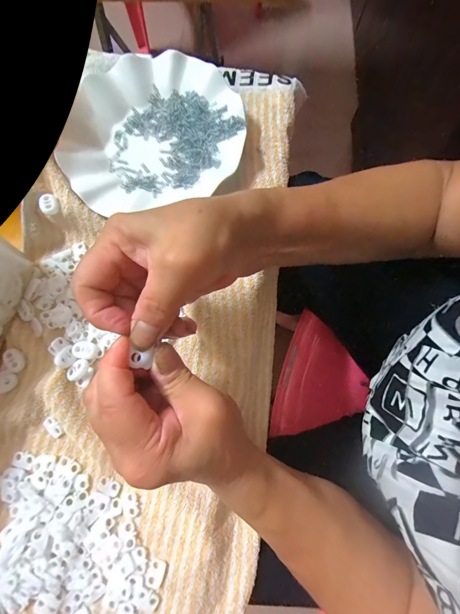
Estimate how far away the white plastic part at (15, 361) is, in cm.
25.2
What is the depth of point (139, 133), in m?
0.27
